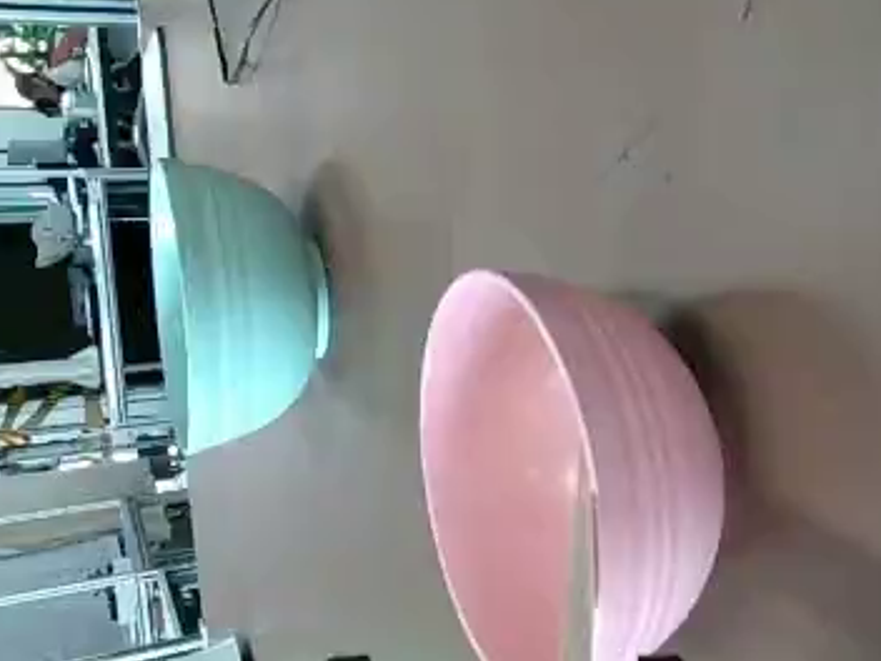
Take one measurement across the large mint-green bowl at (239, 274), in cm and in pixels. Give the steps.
Real size ≈ 16.3 cm
Edge pixels: (228, 174), (256, 428)
Apparent size = √((256 - 228)² + (428 - 174)²) = 256 px
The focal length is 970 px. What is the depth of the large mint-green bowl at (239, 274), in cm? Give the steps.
Depth = focal length × real size / apparent size = 970 × 16.3 / 256 = 61.8 cm
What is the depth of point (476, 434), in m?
0.316
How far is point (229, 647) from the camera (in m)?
1.220
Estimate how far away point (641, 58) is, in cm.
28.4
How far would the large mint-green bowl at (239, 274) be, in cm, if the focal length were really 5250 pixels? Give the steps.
Depth = focal length × real size / apparent size = 5250 × 16.3 / 256 = 334.3 cm
